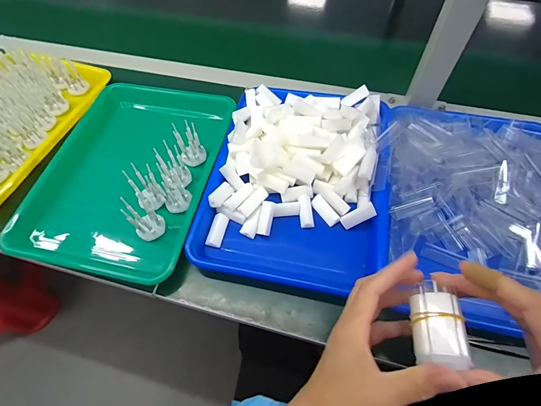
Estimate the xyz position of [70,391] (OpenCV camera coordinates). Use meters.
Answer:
(-0.627, 0.591, 0.977)

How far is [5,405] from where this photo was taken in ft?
3.085

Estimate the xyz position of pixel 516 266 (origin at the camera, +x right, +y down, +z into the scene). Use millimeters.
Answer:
(295, 77, 375)

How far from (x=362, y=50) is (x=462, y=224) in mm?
680

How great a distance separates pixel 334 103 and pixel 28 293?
43.61 inches

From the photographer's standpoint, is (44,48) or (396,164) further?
(44,48)

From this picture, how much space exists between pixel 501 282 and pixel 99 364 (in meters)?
1.190

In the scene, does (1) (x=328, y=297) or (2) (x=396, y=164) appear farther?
(2) (x=396, y=164)

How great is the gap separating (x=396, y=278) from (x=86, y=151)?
1.631 ft

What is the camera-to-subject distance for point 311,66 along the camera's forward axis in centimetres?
98.8

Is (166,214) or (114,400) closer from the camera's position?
(166,214)

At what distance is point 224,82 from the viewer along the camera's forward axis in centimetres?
60.0

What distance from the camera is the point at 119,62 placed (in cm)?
60.4

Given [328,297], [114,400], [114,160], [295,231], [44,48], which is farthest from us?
[114,400]

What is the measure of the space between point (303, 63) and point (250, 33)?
24.7 cm

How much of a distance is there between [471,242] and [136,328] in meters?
1.080

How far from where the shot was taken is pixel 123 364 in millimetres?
1044

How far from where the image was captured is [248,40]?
109.0cm

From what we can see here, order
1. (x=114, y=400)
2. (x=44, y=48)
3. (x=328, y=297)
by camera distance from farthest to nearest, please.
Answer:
(x=114, y=400) > (x=44, y=48) > (x=328, y=297)

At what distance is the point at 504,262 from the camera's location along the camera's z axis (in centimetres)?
38.2

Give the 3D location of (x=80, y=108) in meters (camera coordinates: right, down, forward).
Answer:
(-0.336, -0.167, 0.551)

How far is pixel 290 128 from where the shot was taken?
1.540 feet

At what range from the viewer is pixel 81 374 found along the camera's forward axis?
39.85 inches
